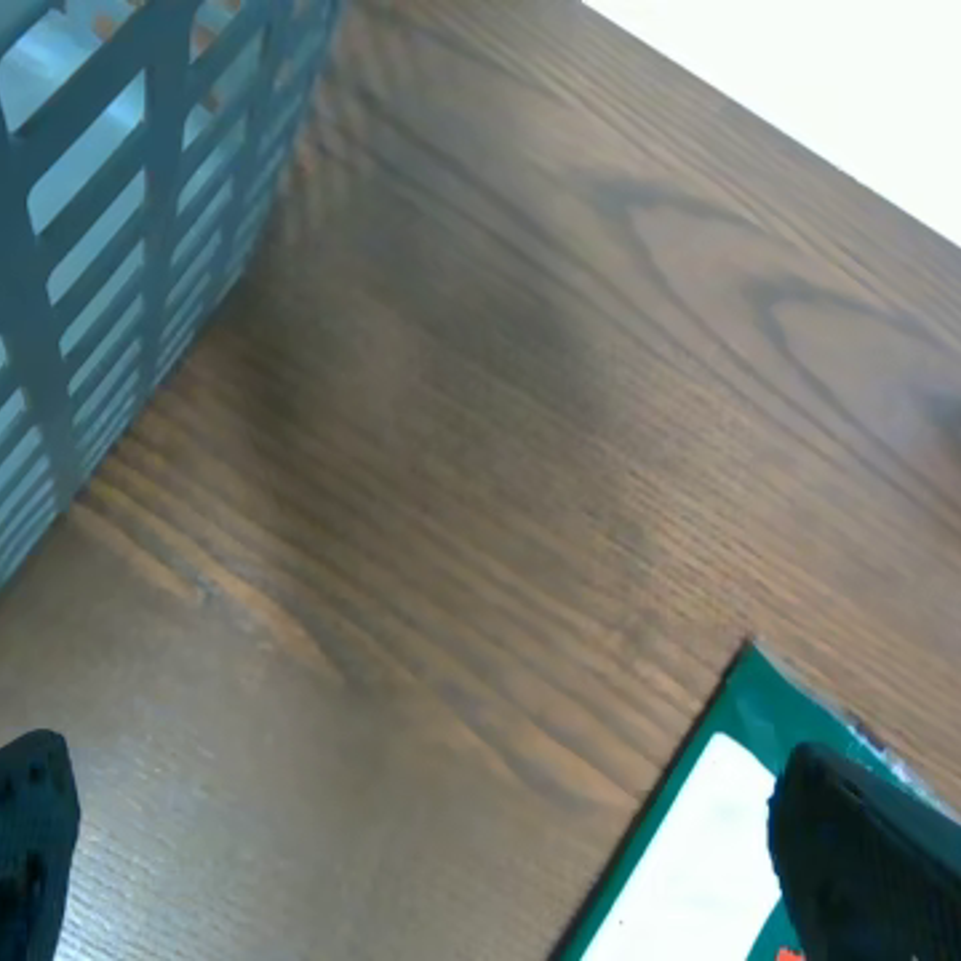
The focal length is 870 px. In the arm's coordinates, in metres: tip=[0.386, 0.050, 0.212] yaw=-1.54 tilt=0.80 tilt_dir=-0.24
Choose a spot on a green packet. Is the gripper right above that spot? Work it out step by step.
Green packet: at (682, 903)
Spot straight below the gripper: (239, 768)
Gap right in the picture ≈ 0.165 m
Gap up in the picture ≈ -0.046 m
Picture right, in the arm's axes = (cos(yaw), sin(yaw)) = (cos(-1.54), sin(-1.54)) = (0.031, -1.000)
Picture up, in the arm's axes = (-sin(yaw), cos(yaw)) = (1.000, 0.031)
Move = gap right × picture right + gap up × picture up = 0.165 × (0.031, -1.000) + (-0.046) × (1.000, 0.031) = (-0.041, -0.166) m
Goal = tip + move = (0.386, 0.050) + (-0.041, -0.166) = (0.345, -0.116) m
Distance to move = √((-0.041)² + (-0.166)²) = 0.171 m
Lined up (within 0.02 m)? 0.171 ≥ 0.02, so no
